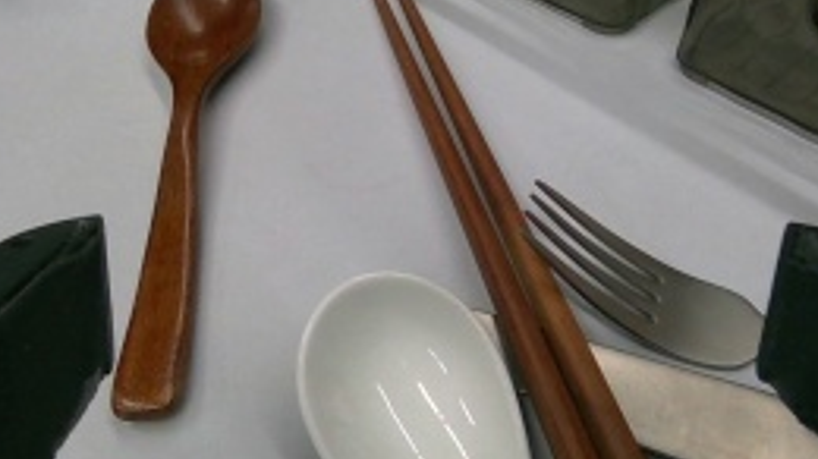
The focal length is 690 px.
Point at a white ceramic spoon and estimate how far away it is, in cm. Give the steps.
Pixel: (407, 403)
Opposite edges: (325, 458), (518, 403)
Size in pixels = √((518 − 325)² + (458 − 403)²) = 201 px
True size ≈ 4.0 cm
Depth = focal length × true size ÷ size in pixels = 690 × 4.0 ÷ 201 = 13.7 cm
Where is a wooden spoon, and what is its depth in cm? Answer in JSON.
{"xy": [206, 7], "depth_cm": 23.8}
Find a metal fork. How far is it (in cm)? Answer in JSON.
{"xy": [690, 319], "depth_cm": 15.9}
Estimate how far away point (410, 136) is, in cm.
21.0
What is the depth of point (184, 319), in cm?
16.8
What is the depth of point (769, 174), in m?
0.19
